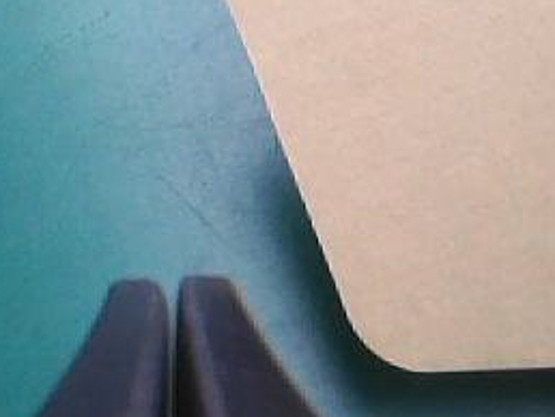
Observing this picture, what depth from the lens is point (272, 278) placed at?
1.080ft

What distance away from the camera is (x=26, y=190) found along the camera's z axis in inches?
13.39

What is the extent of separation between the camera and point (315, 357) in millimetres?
321

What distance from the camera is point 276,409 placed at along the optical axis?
91 mm

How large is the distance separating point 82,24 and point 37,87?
28 millimetres

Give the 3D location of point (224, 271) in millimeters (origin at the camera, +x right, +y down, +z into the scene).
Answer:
(-16, 19, 330)

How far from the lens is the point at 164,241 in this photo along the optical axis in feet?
1.09

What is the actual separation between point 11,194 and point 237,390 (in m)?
0.26

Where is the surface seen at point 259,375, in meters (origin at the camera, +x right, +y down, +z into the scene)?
(-0.002, 0.015, 0.096)

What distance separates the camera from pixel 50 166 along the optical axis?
343 millimetres

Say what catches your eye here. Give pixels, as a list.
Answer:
- lid (525,46)

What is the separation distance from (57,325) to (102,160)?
5.5 centimetres

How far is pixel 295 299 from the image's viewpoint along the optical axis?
0.33 m

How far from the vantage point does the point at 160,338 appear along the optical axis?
0.10 metres

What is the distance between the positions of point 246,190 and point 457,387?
85 mm
